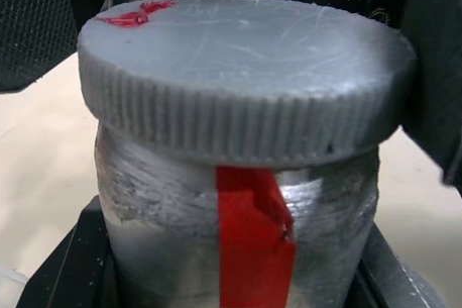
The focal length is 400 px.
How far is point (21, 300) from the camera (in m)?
0.062
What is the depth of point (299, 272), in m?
0.056
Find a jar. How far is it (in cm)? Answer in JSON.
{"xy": [238, 264], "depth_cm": 5.5}
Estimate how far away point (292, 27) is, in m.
0.062
